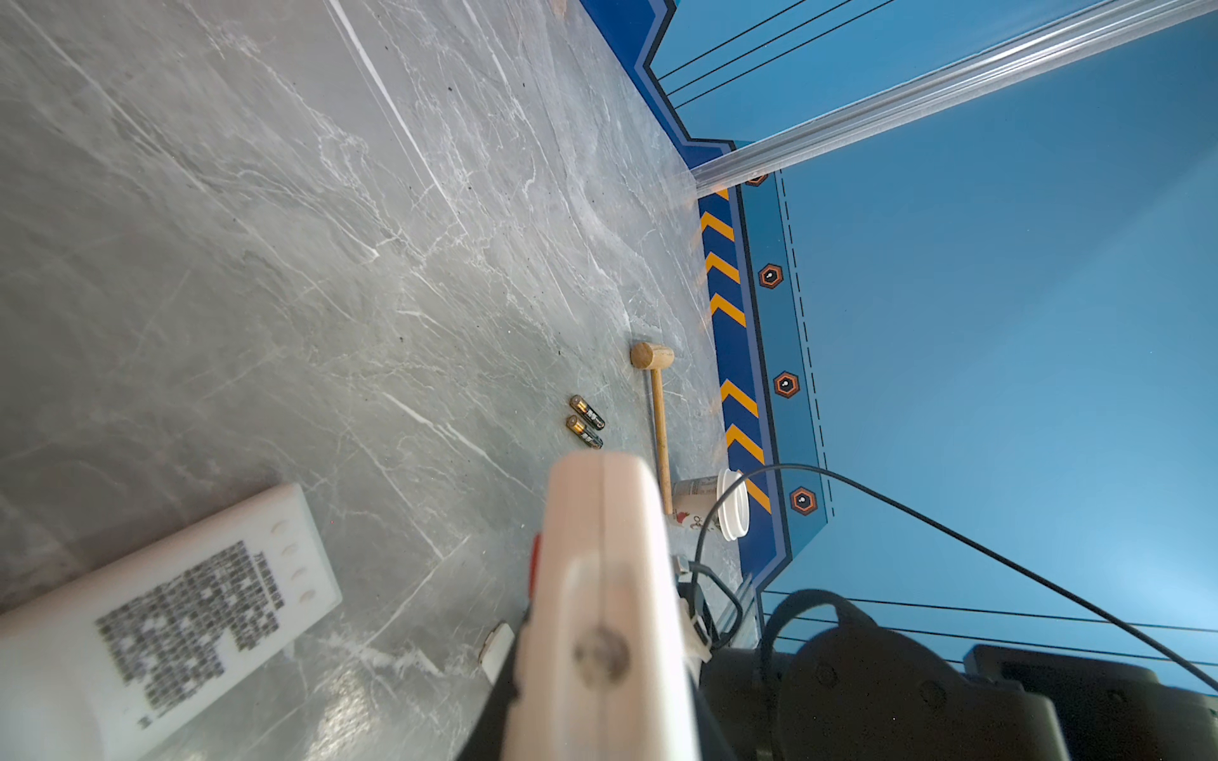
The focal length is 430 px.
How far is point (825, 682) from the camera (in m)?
0.14
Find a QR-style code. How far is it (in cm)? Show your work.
Pixel: (162, 632)
Edge pixels: (172, 579), (223, 672)
Span in the image = √((223 − 172)² + (672 − 579)²) = 106 px
Actual span ≈ 3.2 cm
Distance = focal length × actual span ÷ span in the image = 430 × 3.2 ÷ 106 = 13.0 cm
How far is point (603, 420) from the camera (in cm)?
37.6
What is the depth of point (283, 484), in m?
0.16
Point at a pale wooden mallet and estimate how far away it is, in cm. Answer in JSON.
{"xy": [653, 357], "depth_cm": 45.4}
